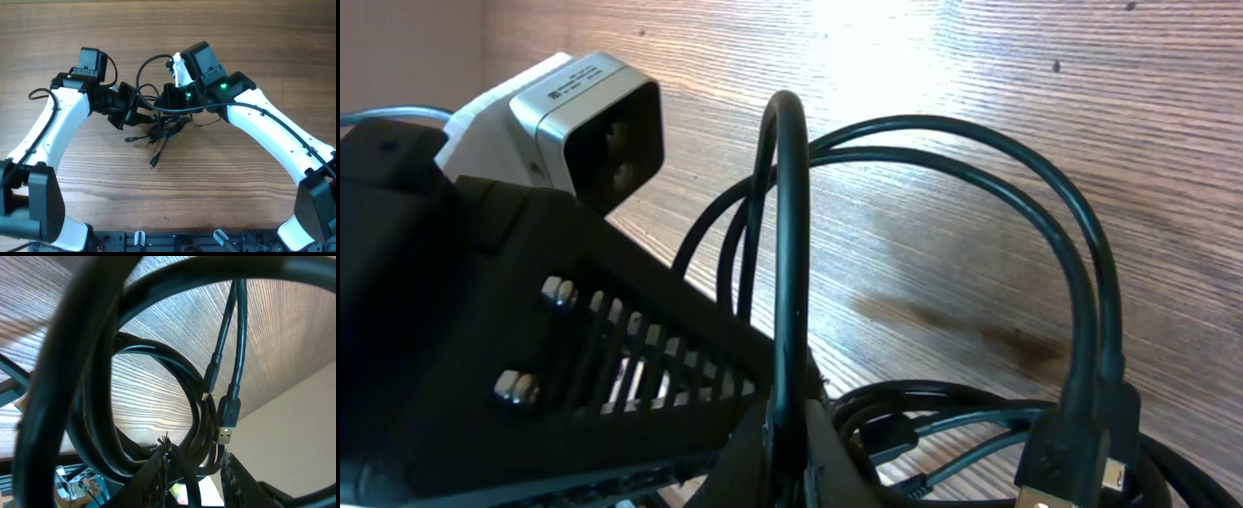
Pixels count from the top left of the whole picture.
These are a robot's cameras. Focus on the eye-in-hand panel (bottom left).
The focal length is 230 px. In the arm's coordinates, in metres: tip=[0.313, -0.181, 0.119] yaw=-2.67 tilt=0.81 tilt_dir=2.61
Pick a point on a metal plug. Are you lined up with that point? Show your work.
Metal plug: pixel (226, 430)
Where the gripper would land if it went straight down: (95, 272)
Offset right in the image ≈ 0.033 m
Offset up in the image ≈ -0.057 m
Image right, in the arm's axes = (cos(yaw), sin(yaw)) = (cos(-2.67), sin(-2.67)) = (-0.891, -0.454)
Image up, in the arm's axes = (-sin(yaw), cos(yaw)) = (0.454, -0.891)
Move = offset right * image right + offset up * image up = 0.033 * (-0.891, -0.454) + (-0.057) * (0.454, -0.891) = (-0.055, 0.036) m
New position = tip + move = (0.313, -0.181) + (-0.055, 0.036) = (0.258, -0.145) m
Length of the move = sqrt((-0.055)^2 + 0.036^2) = 0.066 m
Lined up (within 0.02 m)? 0.066 >= 0.02, so no
